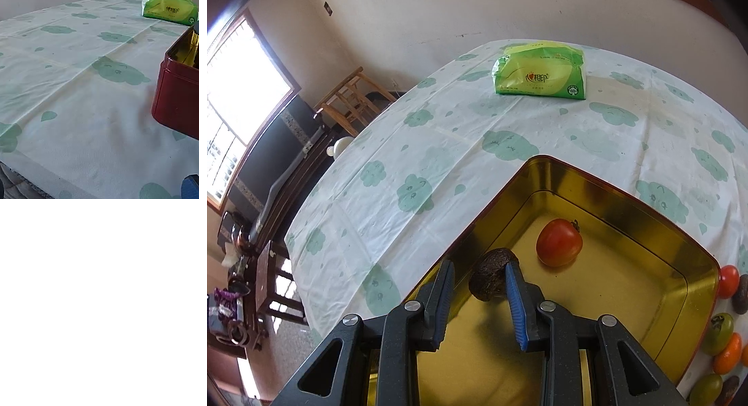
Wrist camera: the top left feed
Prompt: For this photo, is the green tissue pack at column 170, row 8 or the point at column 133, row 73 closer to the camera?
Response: The point at column 133, row 73.

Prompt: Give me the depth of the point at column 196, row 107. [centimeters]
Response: ~13.5cm.

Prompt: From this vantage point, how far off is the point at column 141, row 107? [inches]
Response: ~6.8in.

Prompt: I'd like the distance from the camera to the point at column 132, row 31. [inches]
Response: ~13.9in.

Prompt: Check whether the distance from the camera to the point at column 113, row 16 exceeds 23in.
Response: No.

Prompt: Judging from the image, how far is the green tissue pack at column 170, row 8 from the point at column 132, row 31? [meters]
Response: ~0.173m.

